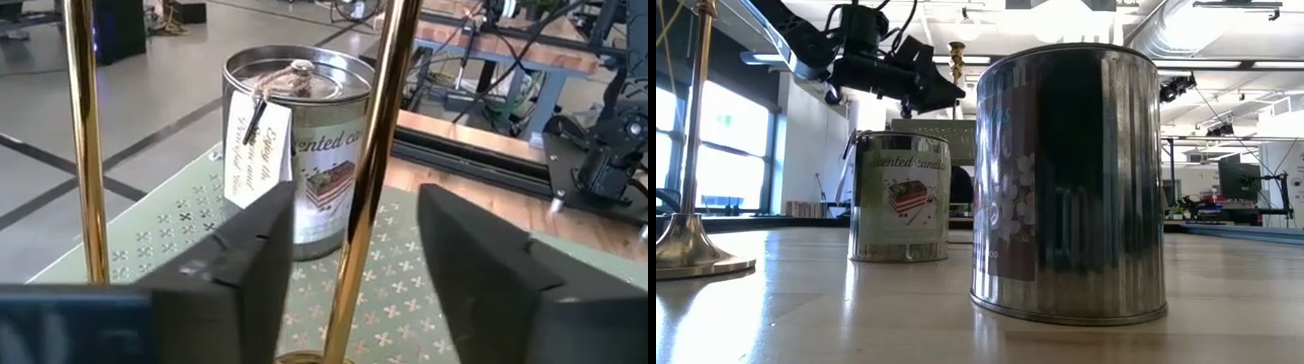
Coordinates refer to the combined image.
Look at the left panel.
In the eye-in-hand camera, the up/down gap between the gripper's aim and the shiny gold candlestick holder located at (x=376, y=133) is 1.1 inches up.
